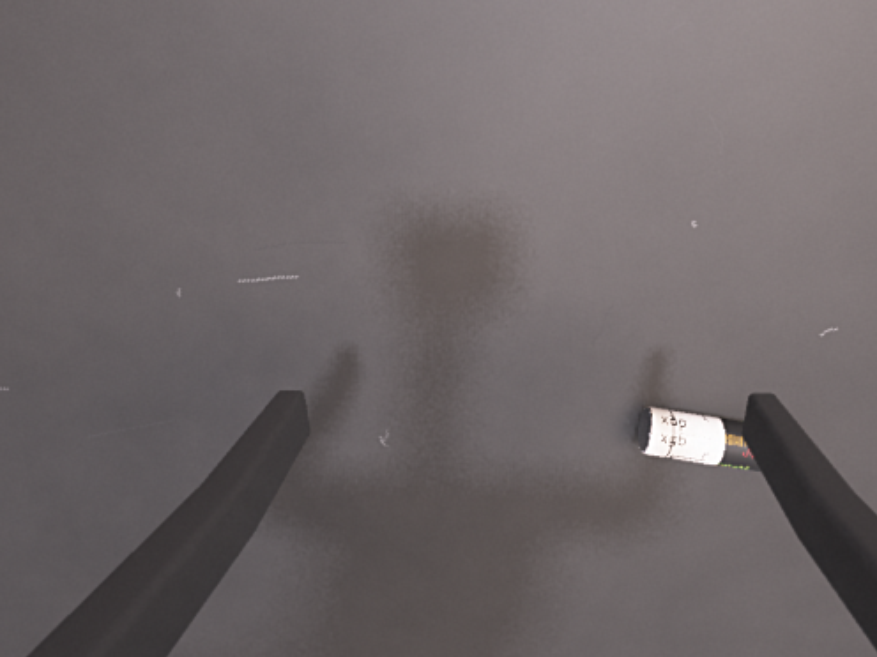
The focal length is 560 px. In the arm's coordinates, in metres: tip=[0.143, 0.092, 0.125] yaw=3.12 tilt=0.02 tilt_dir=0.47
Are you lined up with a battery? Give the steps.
Battery: at (693, 438)
Going straight down, the gripper lands at: (529, 290)
Gap right in the image ≈ 0.050 m
Gap up in the image ≈ -0.042 m
Image right, in the arm's axes = (cos(yaw), sin(yaw)) = (cos(3.12), sin(3.12)) = (-1.000, 0.022)
Image up, in the arm's axes = (-sin(yaw), cos(yaw)) = (-0.022, -1.000)
Move = gap right · image right + gap up · image up = 0.050 · (-1.000, 0.022) + (-0.042) · (-0.022, -1.000) = (-0.049, 0.043) m
Goal = tip + move = (0.143, 0.092) + (-0.049, 0.043) = (0.094, 0.135) m
Length of the move = √((-0.049)² + 0.043²) = 0.065 m
Lined up (within 0.02 m)? 0.065 ≥ 0.02, so no
